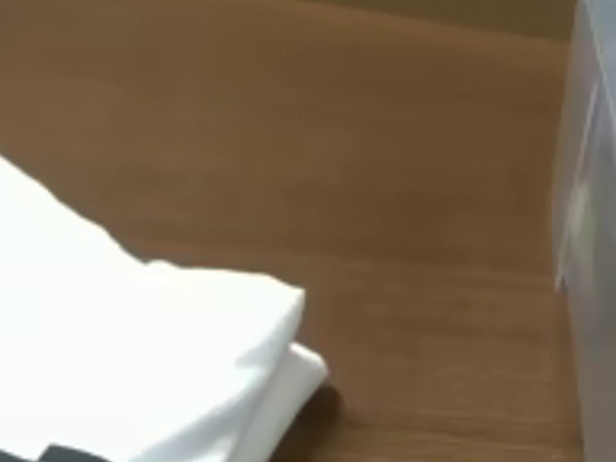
Does the surface at 508,203 appear closer to the camera than the surface at 49,40 in this picture?
A: Yes
B: No
-> A
how far is it the surface at 27,396 to the surface at 49,40
A: 7.7 in
B: 11.5 in
C: 17.1 in
-> B
Does the surface at 27,396 lie beyond 20 in of the camera?
A: Yes
B: No
-> B
Please determine how far apart the surface at 450,142 and the surface at 508,203 are.
A: 6.1 in
B: 1.3 in
C: 3.7 in
D: 2.2 in
-> D
Report the depth value at the surface at 56,219.
A: 25.8 in
B: 14.5 in
-> B
Between the surface at 187,8 and the surface at 450,142, which is nearer the lens?
A: the surface at 450,142
B: the surface at 187,8
-> A
